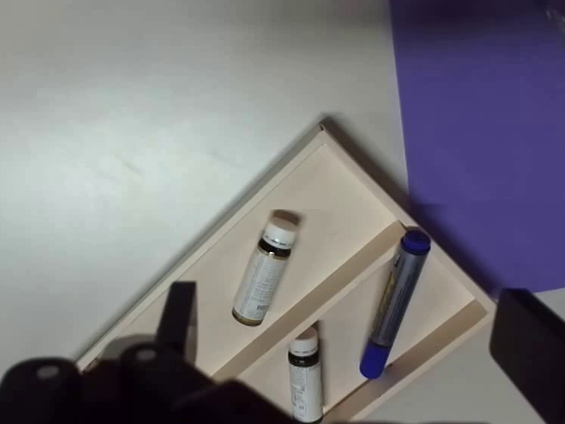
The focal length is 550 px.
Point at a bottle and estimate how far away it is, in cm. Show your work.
Pixel: (274, 249)
Endpoints: (243, 324), (285, 219)
Apparent span = √((285 - 243)² + (324 - 219)²) = 113 px
Actual span ≈ 8.1 cm
Depth = focal length · actual span / apparent span = 550 · 8.1 / 113 = 39.4 cm
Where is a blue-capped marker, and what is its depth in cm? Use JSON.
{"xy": [414, 244], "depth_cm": 36.7}
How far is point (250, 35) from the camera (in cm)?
34.1
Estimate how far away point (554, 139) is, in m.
0.362
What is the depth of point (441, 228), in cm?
38.7
